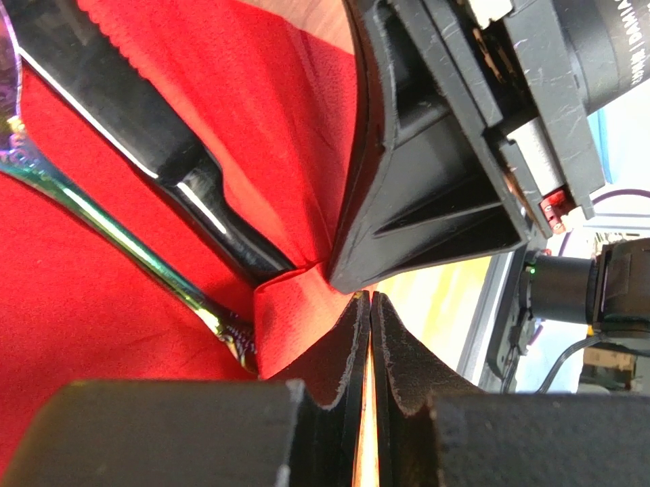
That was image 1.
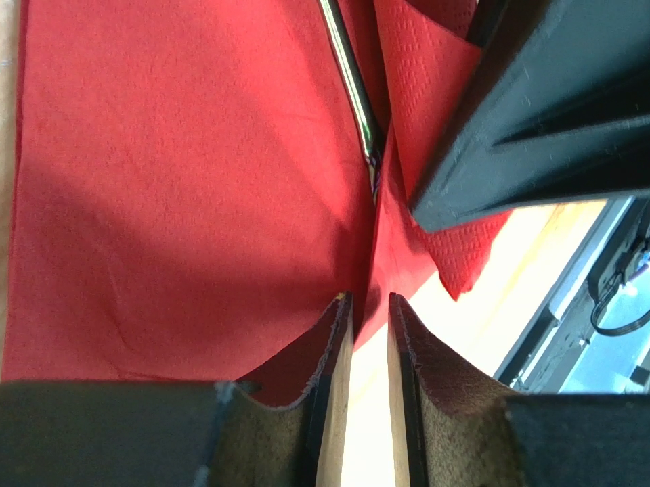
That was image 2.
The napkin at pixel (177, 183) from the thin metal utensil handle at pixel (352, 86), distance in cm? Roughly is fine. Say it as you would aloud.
Five centimetres.
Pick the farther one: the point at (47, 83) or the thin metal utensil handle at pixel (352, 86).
The thin metal utensil handle at pixel (352, 86).
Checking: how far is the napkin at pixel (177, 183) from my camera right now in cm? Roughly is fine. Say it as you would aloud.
Ten centimetres.
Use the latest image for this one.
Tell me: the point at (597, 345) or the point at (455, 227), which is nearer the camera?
The point at (455, 227).
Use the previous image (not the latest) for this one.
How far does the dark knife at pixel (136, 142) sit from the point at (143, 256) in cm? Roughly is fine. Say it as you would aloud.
Three centimetres.
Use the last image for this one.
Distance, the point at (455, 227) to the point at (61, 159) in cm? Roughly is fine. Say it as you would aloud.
Ten centimetres.
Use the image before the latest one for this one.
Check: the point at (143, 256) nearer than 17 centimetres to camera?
Yes.
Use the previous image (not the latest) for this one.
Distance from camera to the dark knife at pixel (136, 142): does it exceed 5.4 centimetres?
Yes.
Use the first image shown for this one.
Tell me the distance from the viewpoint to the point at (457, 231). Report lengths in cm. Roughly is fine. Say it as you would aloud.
Sixteen centimetres.
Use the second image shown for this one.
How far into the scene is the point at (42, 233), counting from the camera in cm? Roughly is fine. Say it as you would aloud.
Nine centimetres.
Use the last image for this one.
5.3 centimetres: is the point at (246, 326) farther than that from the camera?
Yes.
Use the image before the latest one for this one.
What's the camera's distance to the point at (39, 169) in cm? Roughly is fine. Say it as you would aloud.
Ten centimetres.
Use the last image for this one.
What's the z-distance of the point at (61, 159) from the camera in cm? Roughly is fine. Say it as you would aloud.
Nine centimetres.
